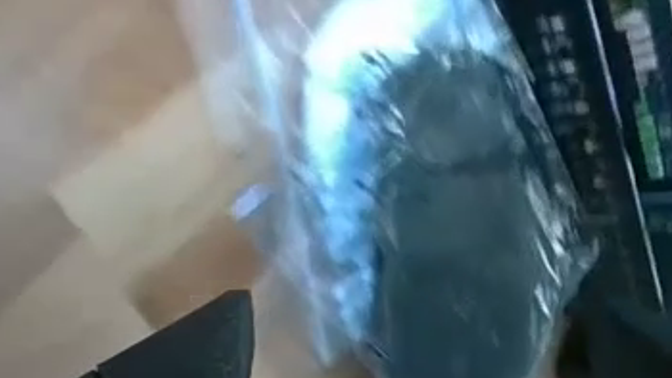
Prompt: does pixel (553, 158) sit closer to the lens than pixel (356, 96) does
Response: nope

Prompt: how much behind pixel (152, 315) is pixel (511, 375)
No need to be exact. Say it as you would aloud.
Response: five centimetres

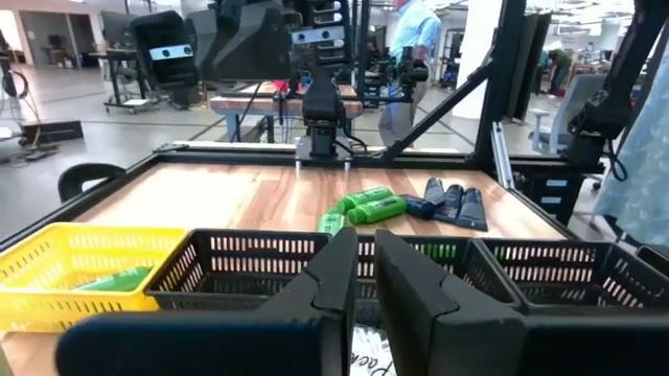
Prompt: does pixel (364, 358) sit closer to the lens than pixel (224, 269) does
Response: yep

Prompt: how much behind pixel (396, 321) is pixel (200, 300)
No need to be exact. Say it as you would aloud.
Response: twenty-two centimetres

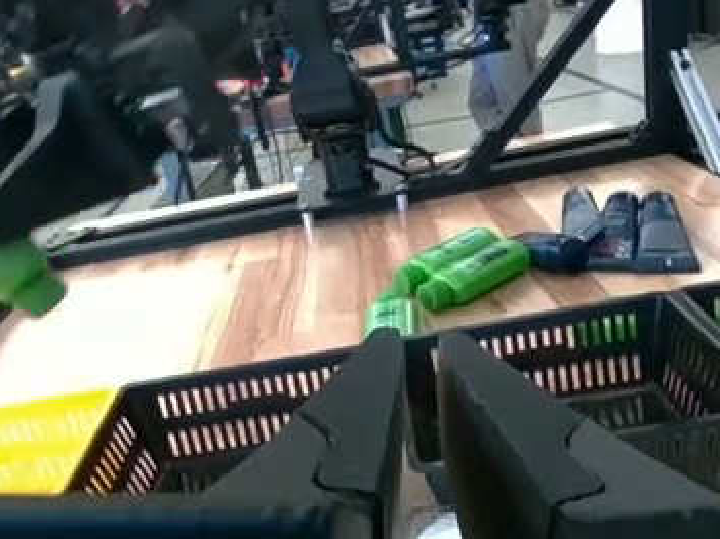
Prompt: does pixel (306, 197) sit closer to the lens than pixel (686, 185) does
Response: nope

Prompt: how much behind pixel (19, 15) is pixel (680, 179)
No need to be exact. Say it as you would aloud.
Response: fifty-one centimetres

